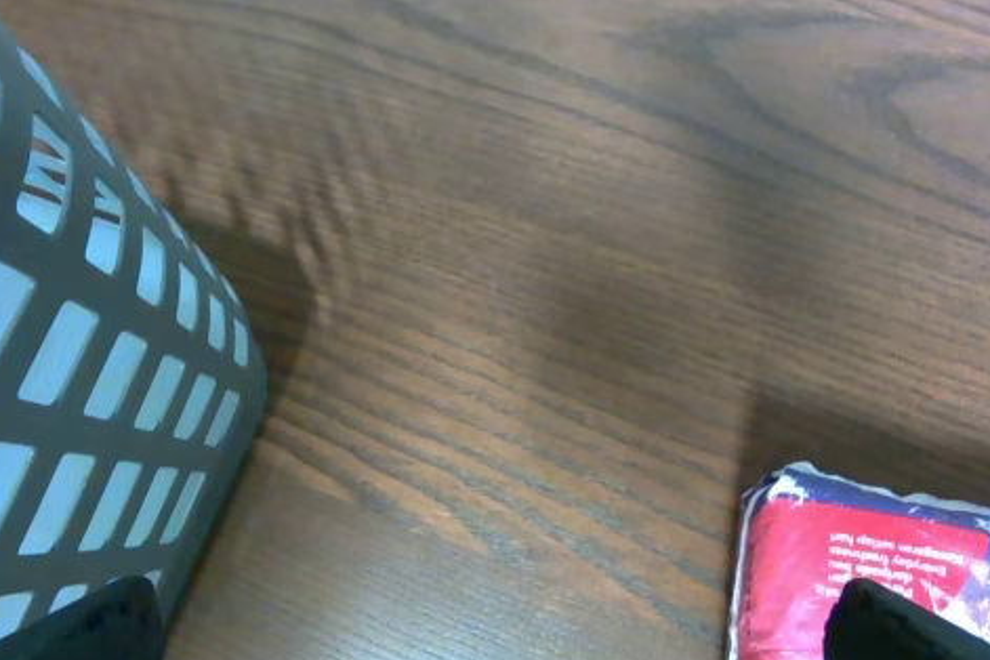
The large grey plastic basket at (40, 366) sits 119 mm from the gripper's fingertips.
